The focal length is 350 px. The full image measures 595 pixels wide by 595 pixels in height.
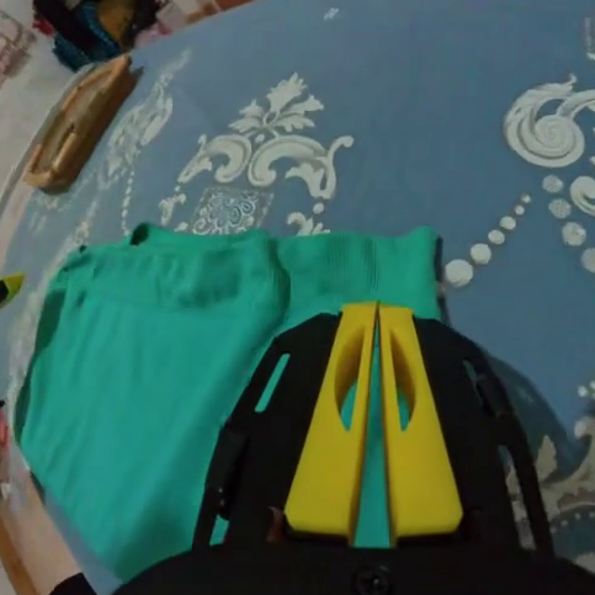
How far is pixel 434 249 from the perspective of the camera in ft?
0.939

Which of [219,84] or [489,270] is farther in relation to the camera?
[219,84]

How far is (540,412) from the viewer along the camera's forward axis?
202mm

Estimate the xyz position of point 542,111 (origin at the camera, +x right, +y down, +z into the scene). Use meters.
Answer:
(0.242, -0.202, 0.270)

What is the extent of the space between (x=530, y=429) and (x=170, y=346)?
383 mm

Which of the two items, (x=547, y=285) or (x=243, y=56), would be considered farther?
(x=243, y=56)

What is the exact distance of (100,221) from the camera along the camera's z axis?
66.8cm

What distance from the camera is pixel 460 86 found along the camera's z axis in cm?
33.0

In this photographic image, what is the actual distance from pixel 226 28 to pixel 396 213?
0.748m

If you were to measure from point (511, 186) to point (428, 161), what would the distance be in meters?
0.090

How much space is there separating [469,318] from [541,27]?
416 millimetres

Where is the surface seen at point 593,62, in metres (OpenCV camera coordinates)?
(0.324, -0.291, 0.251)

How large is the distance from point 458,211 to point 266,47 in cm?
52.4

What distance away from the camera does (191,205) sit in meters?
0.501

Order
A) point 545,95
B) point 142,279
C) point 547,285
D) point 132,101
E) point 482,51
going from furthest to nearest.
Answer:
point 132,101, point 142,279, point 482,51, point 545,95, point 547,285

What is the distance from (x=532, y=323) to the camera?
225 millimetres

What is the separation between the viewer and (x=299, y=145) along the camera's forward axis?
42.2cm

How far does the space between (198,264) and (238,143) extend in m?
0.207

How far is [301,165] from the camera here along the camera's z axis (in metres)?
0.409

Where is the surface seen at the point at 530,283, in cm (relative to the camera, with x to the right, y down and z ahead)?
(18.5, -1.4, 23.5)

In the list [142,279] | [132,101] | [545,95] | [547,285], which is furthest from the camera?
[132,101]

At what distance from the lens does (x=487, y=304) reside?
24.9 centimetres
